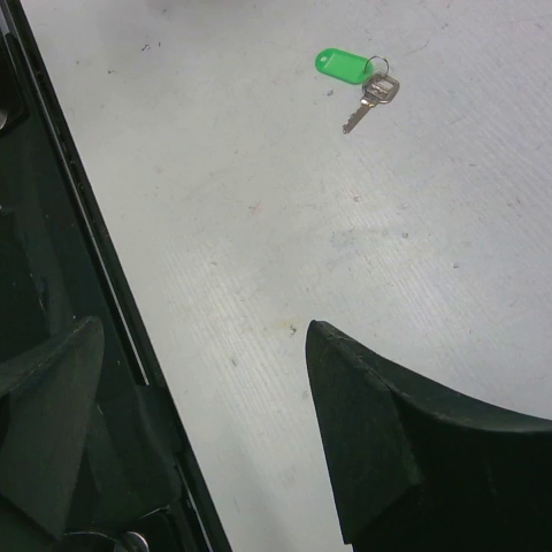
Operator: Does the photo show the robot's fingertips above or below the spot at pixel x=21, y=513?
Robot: above
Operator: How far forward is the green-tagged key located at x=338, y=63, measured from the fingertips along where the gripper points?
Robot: 0.279 m
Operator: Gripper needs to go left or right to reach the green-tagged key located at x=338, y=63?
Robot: right
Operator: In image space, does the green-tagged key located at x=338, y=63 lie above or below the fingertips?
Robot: above
